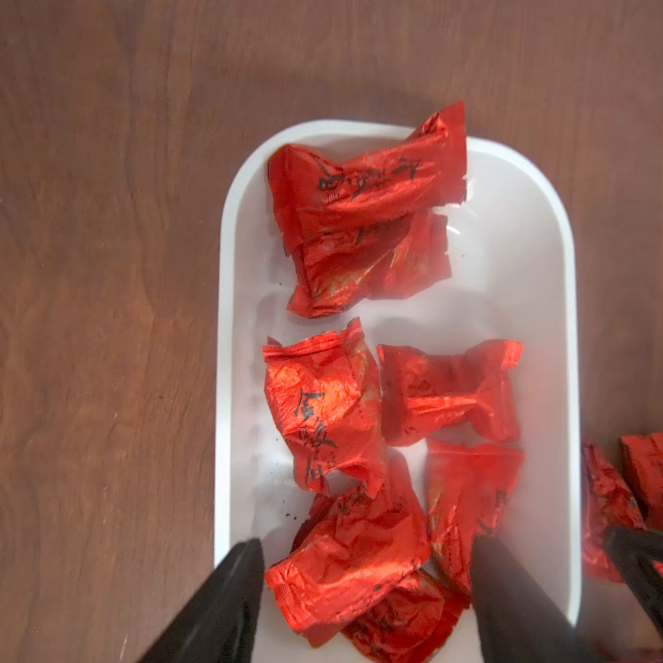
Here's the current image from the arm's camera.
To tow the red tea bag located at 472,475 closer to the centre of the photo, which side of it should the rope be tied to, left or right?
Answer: left
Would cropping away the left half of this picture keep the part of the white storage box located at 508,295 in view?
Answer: yes
